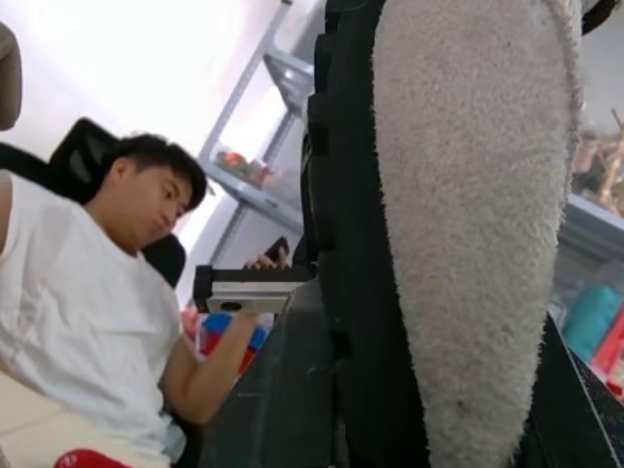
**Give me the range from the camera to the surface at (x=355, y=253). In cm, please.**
I'd say 7.0 centimetres.

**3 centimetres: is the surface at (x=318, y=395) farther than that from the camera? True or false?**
True

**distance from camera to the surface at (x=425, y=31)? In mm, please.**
65 millimetres.

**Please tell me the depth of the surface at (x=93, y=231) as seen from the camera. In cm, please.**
That's 113.9 centimetres.

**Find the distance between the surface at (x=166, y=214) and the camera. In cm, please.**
122.8 centimetres or so.

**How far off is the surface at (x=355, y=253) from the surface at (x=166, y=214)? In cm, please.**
I'd say 119.5 centimetres.

